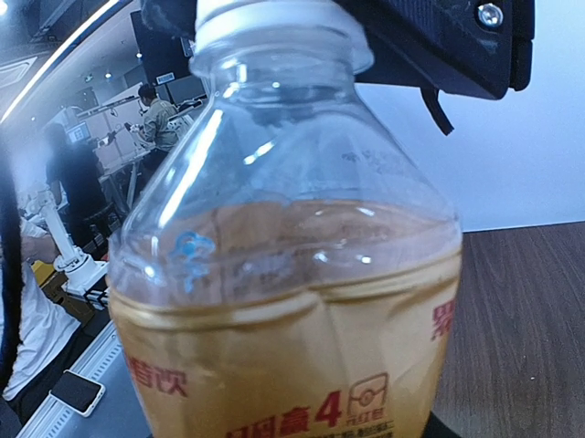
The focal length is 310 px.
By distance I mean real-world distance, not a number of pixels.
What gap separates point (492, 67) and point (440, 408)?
1.327ft

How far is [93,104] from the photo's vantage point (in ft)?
10.937

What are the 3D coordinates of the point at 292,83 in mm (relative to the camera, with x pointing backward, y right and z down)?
(-58, -1, -27)

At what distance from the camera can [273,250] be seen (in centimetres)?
5.3

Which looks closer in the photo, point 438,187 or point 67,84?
point 438,187

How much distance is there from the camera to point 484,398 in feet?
0.989

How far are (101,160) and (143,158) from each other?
0.543m

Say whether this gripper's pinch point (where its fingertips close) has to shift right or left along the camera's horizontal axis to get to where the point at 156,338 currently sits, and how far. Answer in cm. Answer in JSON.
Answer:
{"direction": "left", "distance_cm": 2.6}

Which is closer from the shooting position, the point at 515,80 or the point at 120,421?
the point at 515,80

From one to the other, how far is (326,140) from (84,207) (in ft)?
10.286

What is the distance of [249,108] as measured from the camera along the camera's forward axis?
60mm

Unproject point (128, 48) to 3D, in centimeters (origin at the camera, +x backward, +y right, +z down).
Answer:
(-303.3, -206.9, -207.1)

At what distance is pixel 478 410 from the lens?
292mm

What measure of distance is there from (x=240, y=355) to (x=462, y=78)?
0.252 feet

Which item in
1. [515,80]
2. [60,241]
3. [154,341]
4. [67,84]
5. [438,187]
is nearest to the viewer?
[154,341]

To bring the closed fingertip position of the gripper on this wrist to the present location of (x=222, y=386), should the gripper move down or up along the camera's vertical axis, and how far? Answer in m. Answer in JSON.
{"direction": "up", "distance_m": 0.024}

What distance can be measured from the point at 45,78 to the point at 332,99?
4.962 metres

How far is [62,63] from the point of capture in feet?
10.032

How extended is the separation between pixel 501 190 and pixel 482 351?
14.80 inches

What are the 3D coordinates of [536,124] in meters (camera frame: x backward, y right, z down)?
(-0.485, 0.491, -0.190)

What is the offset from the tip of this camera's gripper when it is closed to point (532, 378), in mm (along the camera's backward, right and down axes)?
(-200, 314, 162)

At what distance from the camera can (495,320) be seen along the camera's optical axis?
15.70 inches

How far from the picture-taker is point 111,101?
3.302 metres

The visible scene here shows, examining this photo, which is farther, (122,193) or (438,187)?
(122,193)

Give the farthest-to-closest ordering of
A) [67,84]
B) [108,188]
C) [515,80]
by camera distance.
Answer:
[67,84]
[108,188]
[515,80]

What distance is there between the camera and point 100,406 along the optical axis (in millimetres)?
424

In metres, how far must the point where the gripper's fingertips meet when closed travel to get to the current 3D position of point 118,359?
0.631
